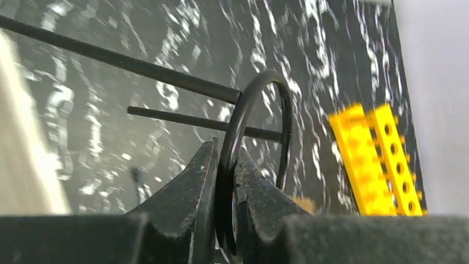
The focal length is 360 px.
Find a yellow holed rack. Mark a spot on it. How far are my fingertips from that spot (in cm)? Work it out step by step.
Where the fingertips would meet: at (224, 148), depth ≈ 14.9 cm
Yellow holed rack: at (369, 173), depth ≈ 63.5 cm
Forward = object depth − fingertip depth = 63.5 − 14.9 = 48.6 cm
Right of the fingertips ≈ 24.6 cm
Down from the fingertips ≈ 10.2 cm
Distance = √(forward² + right² + down²) = √(48.6² + 24.6² + 10.2²) = 55.4 cm
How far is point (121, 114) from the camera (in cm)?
44.0
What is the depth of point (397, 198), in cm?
55.7
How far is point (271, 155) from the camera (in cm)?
54.9
